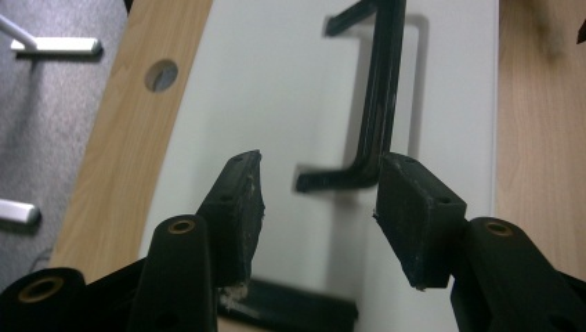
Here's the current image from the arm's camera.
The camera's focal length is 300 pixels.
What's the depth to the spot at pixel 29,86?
139.8 cm from the camera.
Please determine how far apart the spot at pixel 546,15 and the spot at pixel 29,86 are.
Around 186.6 cm.
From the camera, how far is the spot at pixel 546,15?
It's roughly 30.2 cm from the lens.
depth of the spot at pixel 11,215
116.0 cm or so.
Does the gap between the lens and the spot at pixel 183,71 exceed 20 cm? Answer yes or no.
Yes.
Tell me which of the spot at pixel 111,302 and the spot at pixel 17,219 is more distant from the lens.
The spot at pixel 17,219 is deeper.
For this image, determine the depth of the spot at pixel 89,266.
Roughly 34.2 cm.
